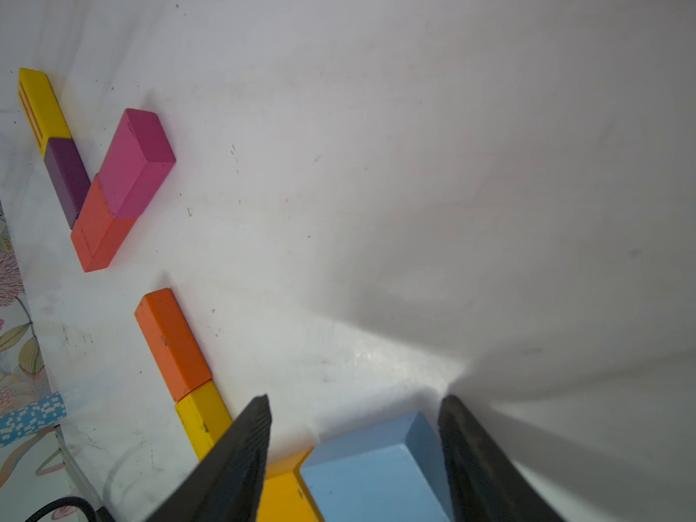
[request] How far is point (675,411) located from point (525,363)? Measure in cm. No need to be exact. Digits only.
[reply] 3
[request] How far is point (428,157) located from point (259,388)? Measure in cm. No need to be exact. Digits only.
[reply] 13
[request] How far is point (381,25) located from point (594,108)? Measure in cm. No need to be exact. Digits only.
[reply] 6
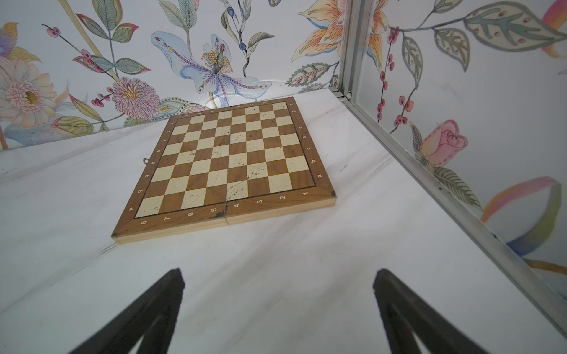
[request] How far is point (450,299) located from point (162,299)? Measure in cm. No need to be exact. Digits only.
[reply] 20
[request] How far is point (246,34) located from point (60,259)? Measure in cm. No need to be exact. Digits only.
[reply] 43
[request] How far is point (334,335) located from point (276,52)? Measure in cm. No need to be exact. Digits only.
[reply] 45
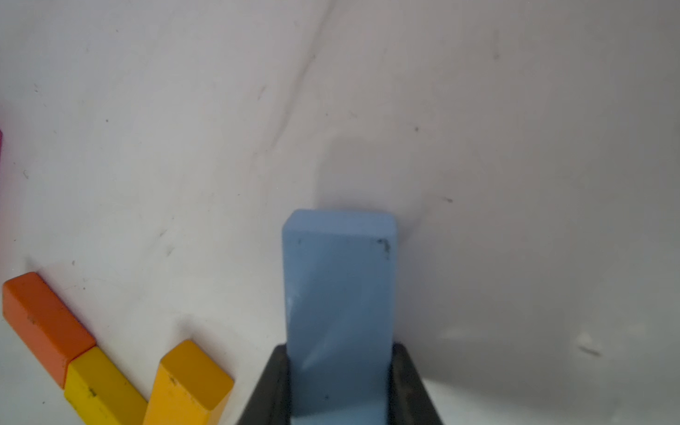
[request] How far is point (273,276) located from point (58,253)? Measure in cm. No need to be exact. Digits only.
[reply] 14
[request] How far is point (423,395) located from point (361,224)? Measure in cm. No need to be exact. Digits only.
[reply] 4
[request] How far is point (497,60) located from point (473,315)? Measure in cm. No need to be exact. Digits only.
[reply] 6
